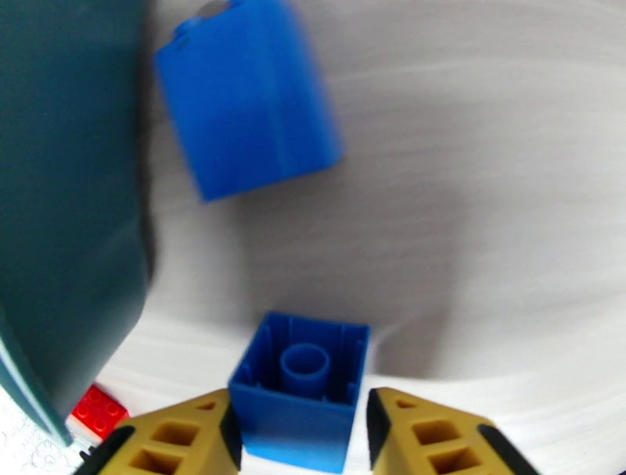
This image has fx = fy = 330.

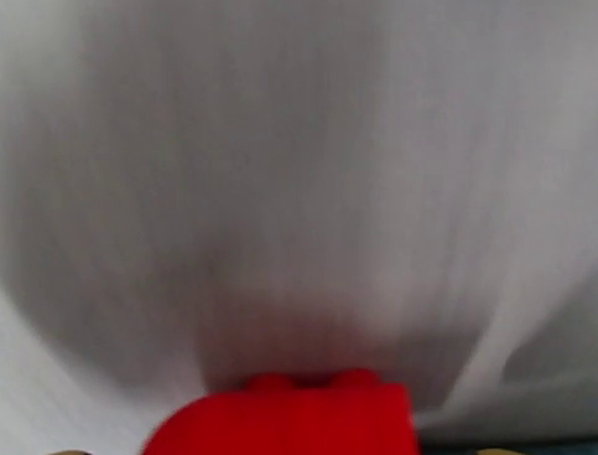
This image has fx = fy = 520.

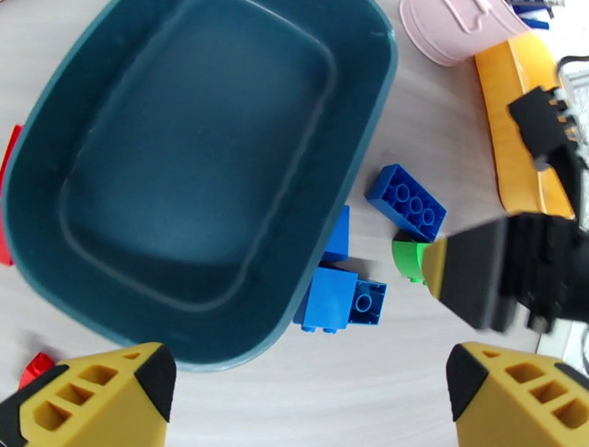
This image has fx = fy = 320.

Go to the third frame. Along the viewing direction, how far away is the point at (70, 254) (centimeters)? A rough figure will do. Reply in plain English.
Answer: About 16 cm.
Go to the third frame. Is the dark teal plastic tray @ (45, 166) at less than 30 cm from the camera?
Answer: yes
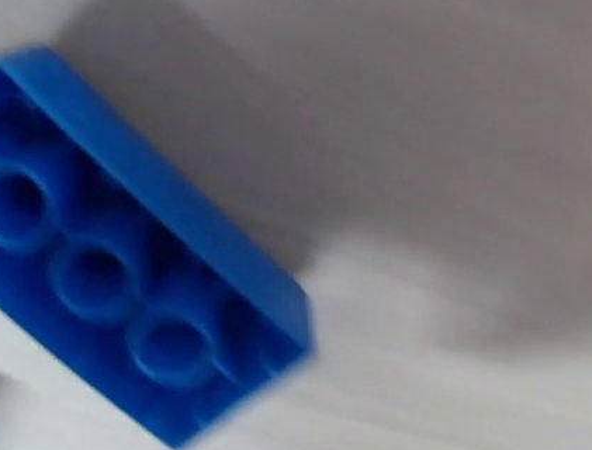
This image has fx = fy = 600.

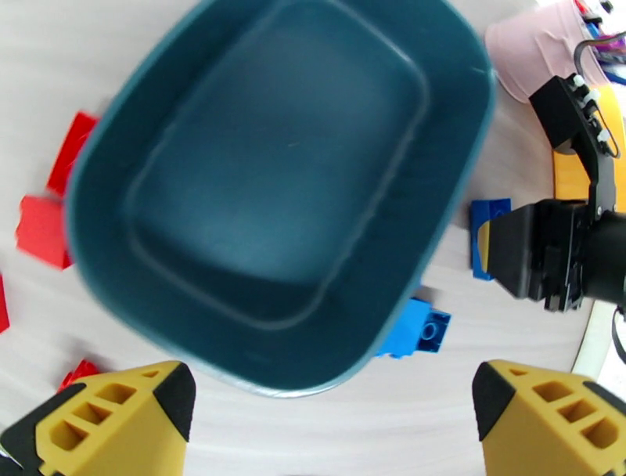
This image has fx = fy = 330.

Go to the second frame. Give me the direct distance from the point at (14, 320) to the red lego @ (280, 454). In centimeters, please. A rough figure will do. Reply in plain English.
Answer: About 5 cm, straight-line.
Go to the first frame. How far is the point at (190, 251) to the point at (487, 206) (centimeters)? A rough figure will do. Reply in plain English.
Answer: About 8 cm.
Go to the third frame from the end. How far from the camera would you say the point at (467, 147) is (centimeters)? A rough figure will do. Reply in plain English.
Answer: Depth: 29 cm.
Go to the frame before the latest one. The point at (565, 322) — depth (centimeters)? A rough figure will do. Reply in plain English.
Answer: The camera is 11 cm from the point at (565, 322).
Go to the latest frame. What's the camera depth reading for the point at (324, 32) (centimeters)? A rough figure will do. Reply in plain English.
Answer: About 20 cm.
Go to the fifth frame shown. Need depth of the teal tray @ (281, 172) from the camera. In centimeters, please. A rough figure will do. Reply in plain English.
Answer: 20 cm or so.
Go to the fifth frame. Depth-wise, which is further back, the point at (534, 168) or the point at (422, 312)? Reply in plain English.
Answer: The point at (534, 168), I'd say.
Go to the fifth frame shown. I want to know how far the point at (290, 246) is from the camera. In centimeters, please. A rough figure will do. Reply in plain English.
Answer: Estimated at 20 cm.
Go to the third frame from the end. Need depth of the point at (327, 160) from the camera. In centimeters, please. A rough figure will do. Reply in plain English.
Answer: Somewhere near 19 cm.
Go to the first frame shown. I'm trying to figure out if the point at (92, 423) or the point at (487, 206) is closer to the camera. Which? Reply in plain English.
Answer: I'd say the point at (487, 206).
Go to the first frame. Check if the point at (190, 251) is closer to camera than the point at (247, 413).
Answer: no
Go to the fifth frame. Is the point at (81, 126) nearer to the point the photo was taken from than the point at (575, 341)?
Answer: yes
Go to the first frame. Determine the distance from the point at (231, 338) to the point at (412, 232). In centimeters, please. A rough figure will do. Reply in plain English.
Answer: Looks like 7 cm.
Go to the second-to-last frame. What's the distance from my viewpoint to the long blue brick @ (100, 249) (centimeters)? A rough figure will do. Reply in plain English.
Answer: 9 cm, roughly.
